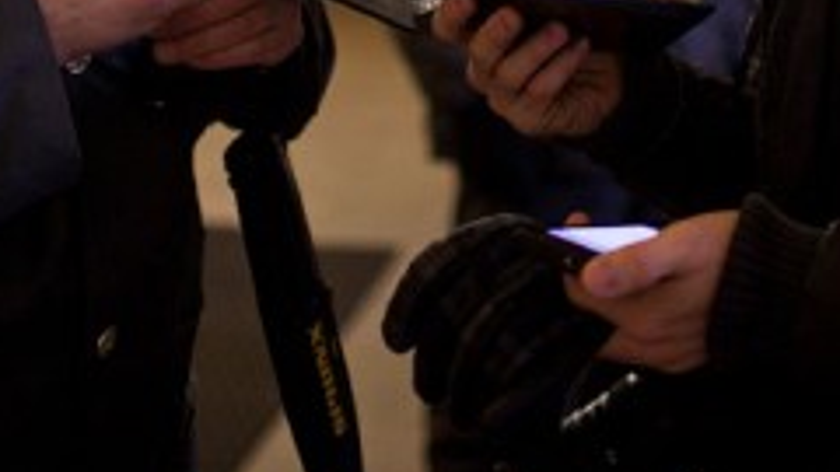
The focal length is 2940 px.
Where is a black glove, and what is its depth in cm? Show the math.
Position in the image: (491, 330)
Endpoints: (453, 232), (540, 438)
Apparent span = sqrt((540 - 453)**2 + (438 - 232)**2) = 224 px
Physical span ~ 14.3 cm
Depth = focal length * physical span / apparent span = 2940 * 14.3 / 224 = 187.7 cm
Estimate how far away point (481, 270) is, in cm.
190.5
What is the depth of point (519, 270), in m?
1.891
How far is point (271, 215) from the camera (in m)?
2.205
